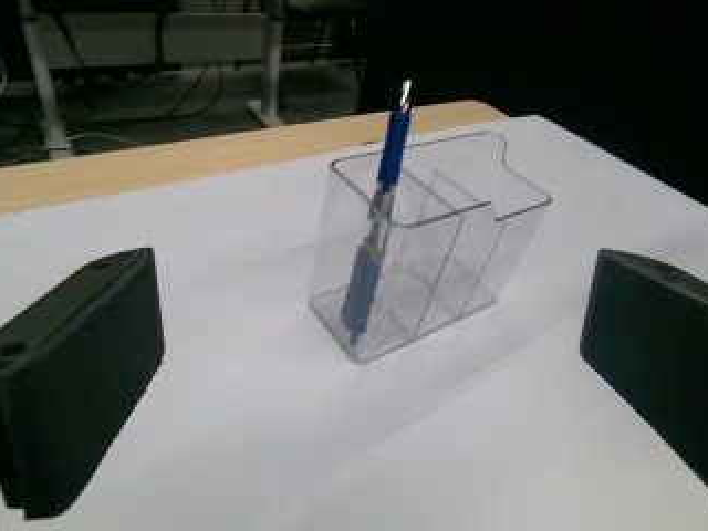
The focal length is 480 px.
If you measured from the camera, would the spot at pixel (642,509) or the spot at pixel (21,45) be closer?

spot at pixel (642,509)

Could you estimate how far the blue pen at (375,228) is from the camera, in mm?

225

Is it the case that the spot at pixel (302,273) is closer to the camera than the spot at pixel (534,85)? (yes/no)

yes

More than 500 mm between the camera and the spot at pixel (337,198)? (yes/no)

no

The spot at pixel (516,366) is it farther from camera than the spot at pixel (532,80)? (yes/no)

no

